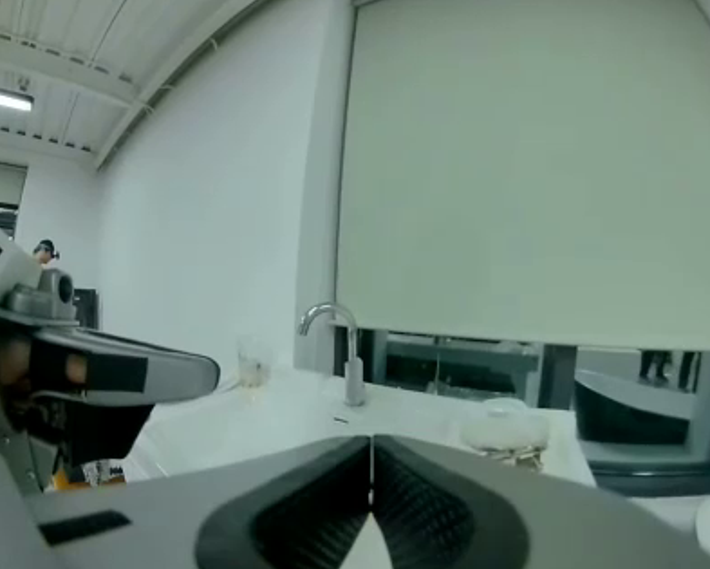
[request] the depth at the point at x=223, y=195? Measure in centimeters.
[reply] 107.9
[request] Between the point at x=279, y=118 and the point at x=129, y=250, which is at greater depth?
[reply] point at x=129, y=250
[request] Okay, the point at x=150, y=286 versus the point at x=241, y=149: which one's closer to the camera?
[reply] point at x=241, y=149
[request] Estimate depth: the point at x=147, y=400. Measure in centimeters.
[reply] 12.3
